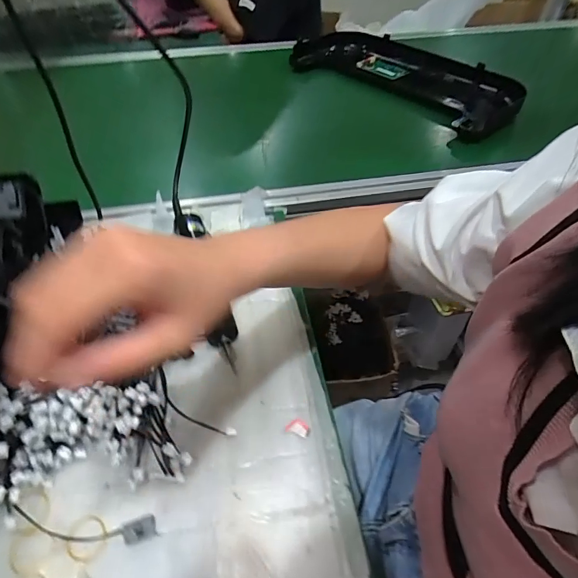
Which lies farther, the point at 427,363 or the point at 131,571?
the point at 427,363

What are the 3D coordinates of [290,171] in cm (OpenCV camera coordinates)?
(0.4, -29.0, 101.5)

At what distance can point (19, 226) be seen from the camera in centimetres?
43.4

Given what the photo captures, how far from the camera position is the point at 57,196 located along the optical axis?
1.42 metres

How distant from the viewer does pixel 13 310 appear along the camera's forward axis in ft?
0.63

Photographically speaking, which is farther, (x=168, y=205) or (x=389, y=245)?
(x=168, y=205)

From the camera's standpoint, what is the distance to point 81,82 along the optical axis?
1081 mm

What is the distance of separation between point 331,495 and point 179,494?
12.7 cm

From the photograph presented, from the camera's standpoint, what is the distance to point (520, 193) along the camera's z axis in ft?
0.89

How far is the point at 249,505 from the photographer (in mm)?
334

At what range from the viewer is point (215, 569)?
306 mm

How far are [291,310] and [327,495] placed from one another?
0.19m

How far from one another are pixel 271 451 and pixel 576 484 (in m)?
0.23

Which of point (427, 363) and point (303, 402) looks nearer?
point (303, 402)

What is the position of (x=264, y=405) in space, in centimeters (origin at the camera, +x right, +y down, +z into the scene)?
(-2.3, 11.1, 39.5)

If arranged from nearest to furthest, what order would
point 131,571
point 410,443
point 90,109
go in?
point 131,571 < point 410,443 < point 90,109

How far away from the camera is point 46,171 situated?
1348mm

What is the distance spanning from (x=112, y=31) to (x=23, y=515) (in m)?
1.15

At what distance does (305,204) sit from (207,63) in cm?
62.3

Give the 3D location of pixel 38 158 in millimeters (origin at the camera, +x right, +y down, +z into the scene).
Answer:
(-786, -411, 1296)

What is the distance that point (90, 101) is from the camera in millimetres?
1150

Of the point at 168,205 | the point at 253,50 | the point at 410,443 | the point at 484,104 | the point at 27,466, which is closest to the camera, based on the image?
the point at 27,466

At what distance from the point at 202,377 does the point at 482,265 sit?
0.27m
